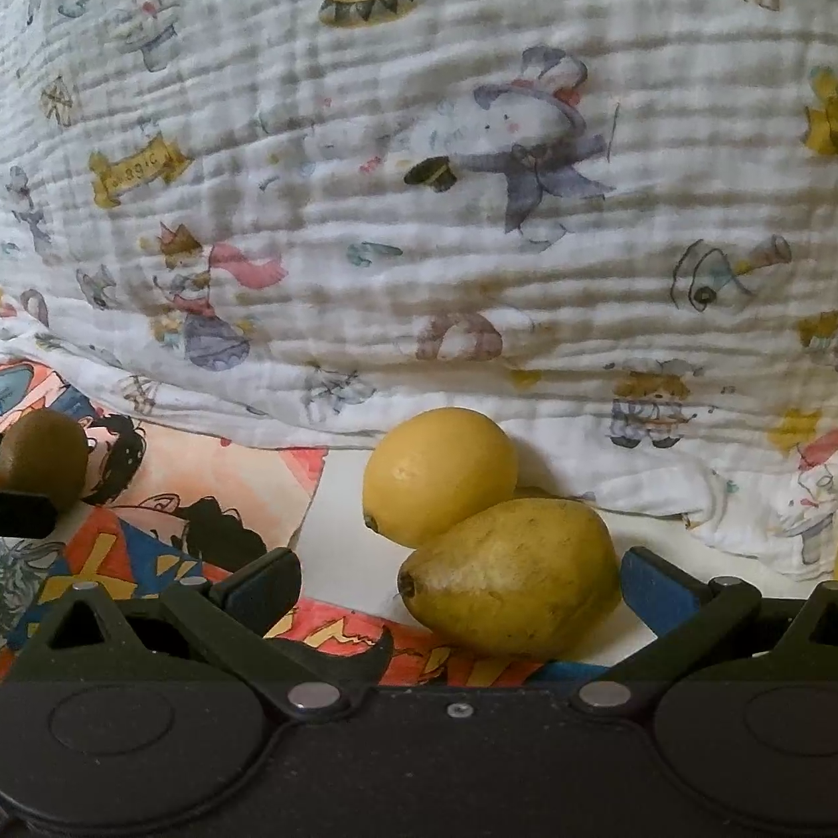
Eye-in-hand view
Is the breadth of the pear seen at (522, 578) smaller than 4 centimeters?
No.
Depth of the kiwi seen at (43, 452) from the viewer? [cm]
18.8 centimeters.
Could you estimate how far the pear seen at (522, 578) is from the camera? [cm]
13.9 centimeters.
